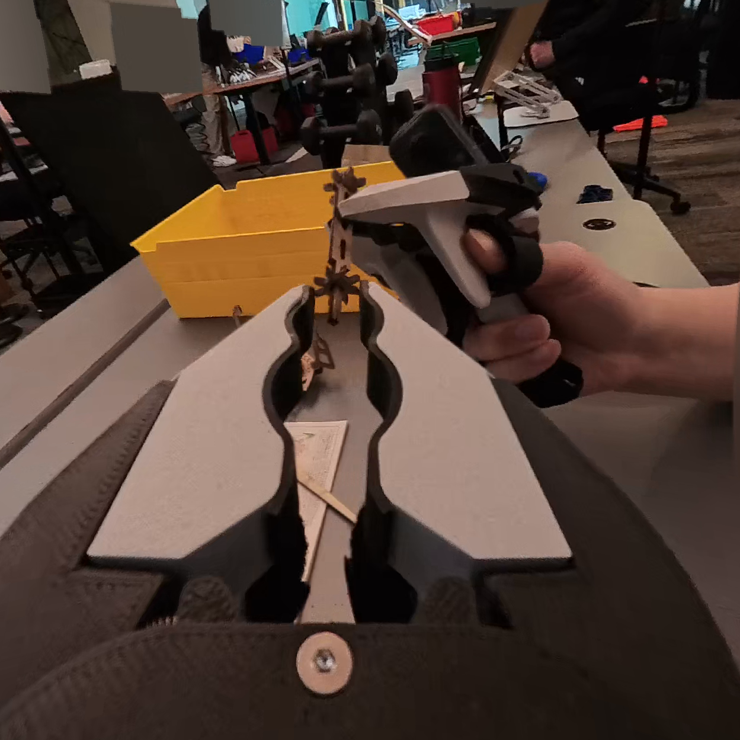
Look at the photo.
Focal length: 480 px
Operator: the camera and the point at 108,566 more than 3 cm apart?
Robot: yep
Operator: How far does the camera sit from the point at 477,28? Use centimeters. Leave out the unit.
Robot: 328.1
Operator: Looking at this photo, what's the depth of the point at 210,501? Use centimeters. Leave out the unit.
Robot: 7.2
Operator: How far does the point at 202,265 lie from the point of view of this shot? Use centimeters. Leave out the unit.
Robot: 49.1
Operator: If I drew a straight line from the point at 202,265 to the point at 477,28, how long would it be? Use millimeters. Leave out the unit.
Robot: 3766
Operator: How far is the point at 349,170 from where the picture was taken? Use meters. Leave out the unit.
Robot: 0.180
